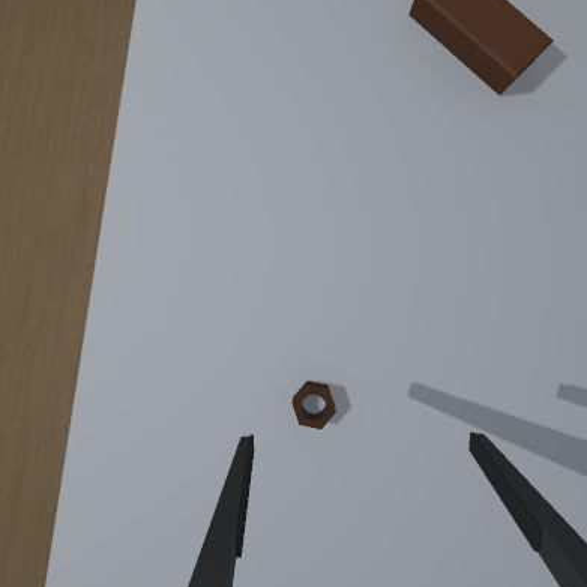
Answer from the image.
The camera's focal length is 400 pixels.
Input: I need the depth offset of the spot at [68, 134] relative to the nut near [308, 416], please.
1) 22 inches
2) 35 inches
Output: 2)
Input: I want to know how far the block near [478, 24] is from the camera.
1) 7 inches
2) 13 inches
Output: 1)
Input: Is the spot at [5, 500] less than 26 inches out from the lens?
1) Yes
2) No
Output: 2)
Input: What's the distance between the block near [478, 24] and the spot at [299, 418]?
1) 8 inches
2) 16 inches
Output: 1)
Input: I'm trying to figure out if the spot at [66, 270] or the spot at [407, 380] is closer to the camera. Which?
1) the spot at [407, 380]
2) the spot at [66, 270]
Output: 1)
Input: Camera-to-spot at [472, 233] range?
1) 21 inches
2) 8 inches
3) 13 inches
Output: 2)
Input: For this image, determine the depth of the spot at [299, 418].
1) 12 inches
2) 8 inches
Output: 2)
